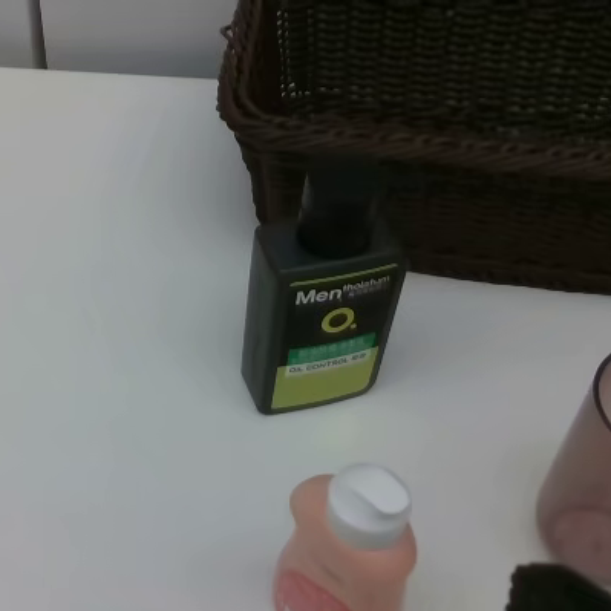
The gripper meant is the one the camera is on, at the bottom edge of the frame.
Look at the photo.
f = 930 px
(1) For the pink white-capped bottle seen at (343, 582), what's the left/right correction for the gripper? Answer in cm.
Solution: Right 6.7 cm.
